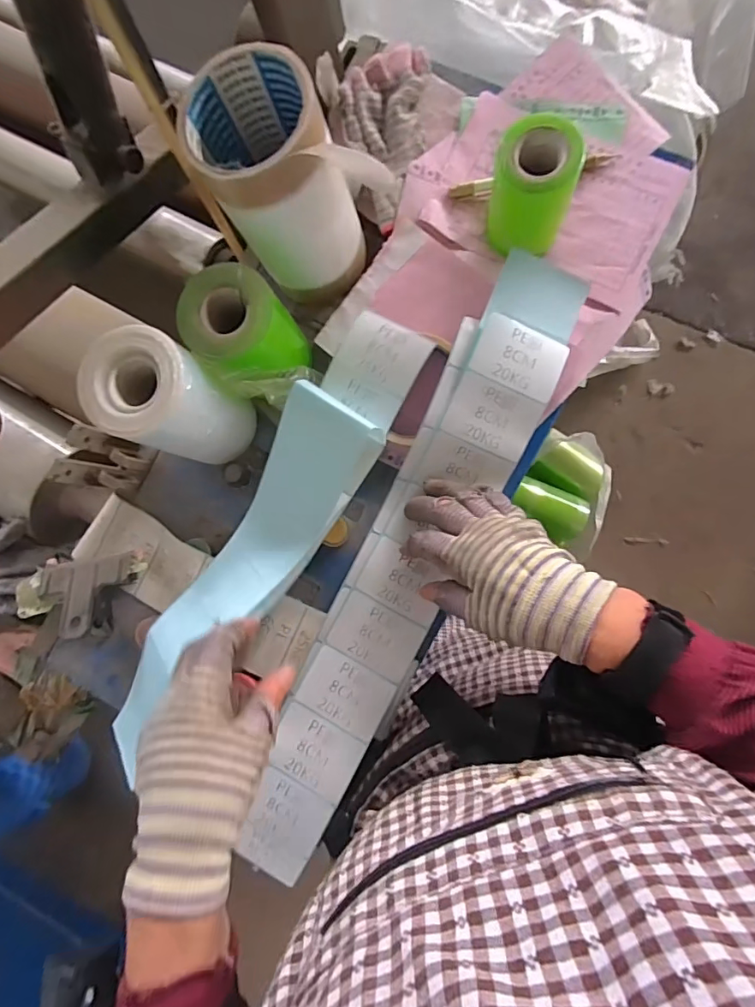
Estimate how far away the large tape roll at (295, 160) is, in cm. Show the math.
Opposite edges: (202, 67), (363, 269)
Physical size: about 19.0 cm
Size in pixels = sqrt((363 - 202)^2 + (269 - 67)^2) = 258 px
Focal length: about 490 px
Depth = focal length * physical size / size in pixels = 490 * 19.0 / 258 = 36.1 cm
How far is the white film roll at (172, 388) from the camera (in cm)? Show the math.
Opposite edges: (79, 366), (256, 422)
Physical size: about 14.1 cm
Size in pixels = sqrt((256 - 79)^2 + (422 - 366)^2) = 186 px
Depth = focal length * physical size / size in pixels = 490 * 14.1 / 186 = 37.1 cm
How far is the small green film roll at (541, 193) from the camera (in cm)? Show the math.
Opposite edges: (553, 112), (504, 257)
Physical size: about 11.5 cm
Size in pixels = sqrt((553 - 504)^2 + (257 - 112)^2) = 153 px
Depth = focal length * physical size / size in pixels = 490 * 11.5 / 153 = 36.8 cm
